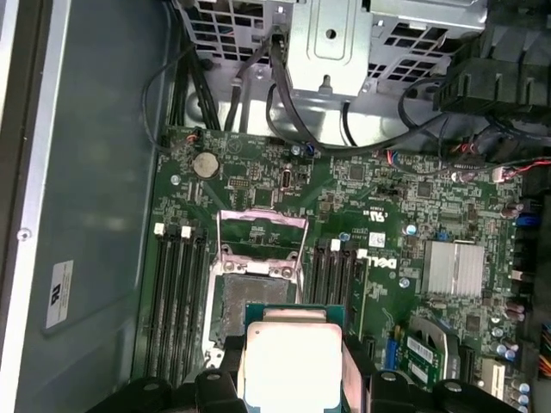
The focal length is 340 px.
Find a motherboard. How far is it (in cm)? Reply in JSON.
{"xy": [410, 249], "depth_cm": 28.1}
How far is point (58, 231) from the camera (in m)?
0.154
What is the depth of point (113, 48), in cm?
18.3
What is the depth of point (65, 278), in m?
0.165
